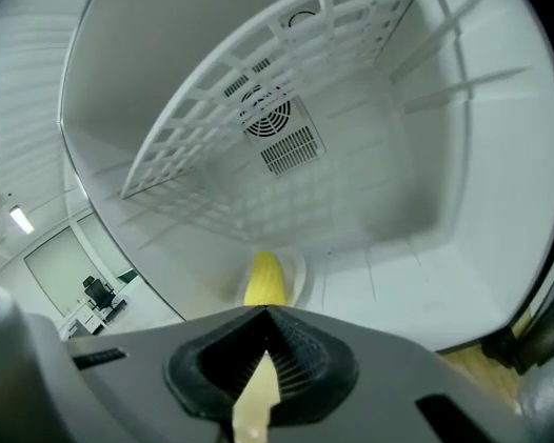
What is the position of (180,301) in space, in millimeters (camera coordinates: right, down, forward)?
(-141, 117, 194)

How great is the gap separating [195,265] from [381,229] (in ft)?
1.011

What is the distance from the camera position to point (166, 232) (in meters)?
0.211

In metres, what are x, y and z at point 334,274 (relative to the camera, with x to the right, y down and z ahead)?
(0.085, 0.076, 0.219)

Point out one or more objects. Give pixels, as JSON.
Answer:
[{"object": "white wire shelf", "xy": [249, 123]}]

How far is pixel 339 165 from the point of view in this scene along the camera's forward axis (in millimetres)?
233

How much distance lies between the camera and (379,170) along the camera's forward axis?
21.4cm

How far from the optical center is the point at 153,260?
18.1cm

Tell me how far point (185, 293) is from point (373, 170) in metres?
0.338

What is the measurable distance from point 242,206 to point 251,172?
0.249ft

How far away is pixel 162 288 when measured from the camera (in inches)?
7.08

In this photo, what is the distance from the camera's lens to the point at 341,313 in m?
0.161

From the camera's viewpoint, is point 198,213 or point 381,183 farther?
point 198,213

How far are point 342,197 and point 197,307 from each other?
294 millimetres

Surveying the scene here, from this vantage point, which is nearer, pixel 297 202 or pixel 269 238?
pixel 297 202

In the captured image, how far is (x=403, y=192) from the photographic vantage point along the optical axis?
20.4cm

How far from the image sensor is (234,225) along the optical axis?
340 mm

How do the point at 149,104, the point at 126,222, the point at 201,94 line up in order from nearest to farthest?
the point at 201,94 < the point at 126,222 < the point at 149,104
